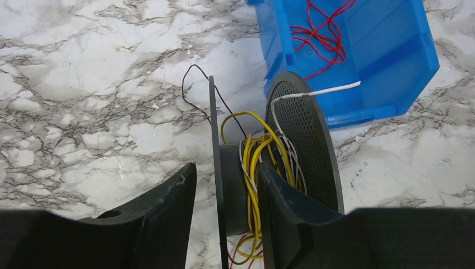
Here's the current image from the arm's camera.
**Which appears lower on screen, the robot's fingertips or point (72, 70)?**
The robot's fingertips.

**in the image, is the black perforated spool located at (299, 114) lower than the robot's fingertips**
No.

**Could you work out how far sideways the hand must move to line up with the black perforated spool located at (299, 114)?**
Right: 2.0 in.

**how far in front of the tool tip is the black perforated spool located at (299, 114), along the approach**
1.6 in.

